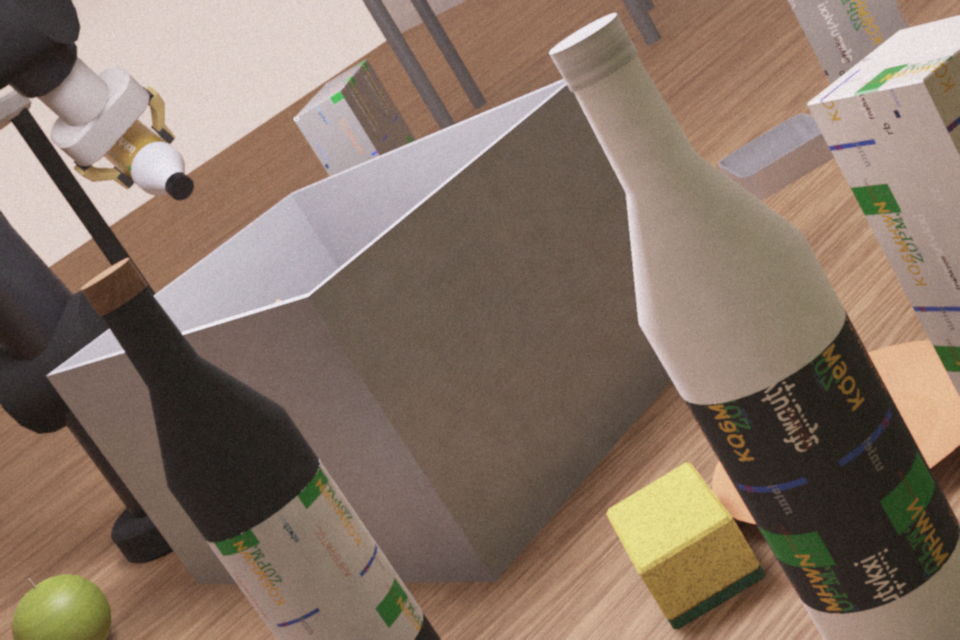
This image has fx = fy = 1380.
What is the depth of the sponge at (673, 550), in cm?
70.9
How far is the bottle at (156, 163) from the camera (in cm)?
156.6
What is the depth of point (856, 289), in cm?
97.1
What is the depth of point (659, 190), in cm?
53.9
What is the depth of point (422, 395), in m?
0.863
